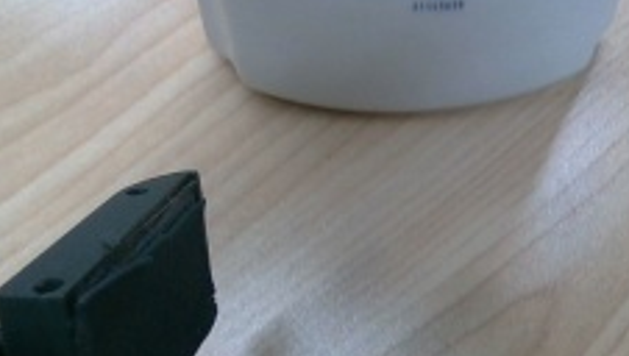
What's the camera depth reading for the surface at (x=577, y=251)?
approx. 12.8 centimeters

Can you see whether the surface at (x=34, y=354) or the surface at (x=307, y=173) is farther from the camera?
the surface at (x=307, y=173)

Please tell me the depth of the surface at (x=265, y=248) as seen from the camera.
approx. 13.7 centimeters

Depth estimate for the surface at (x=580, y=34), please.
approx. 14.0 centimeters

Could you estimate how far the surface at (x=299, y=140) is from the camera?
approx. 15.1 centimeters

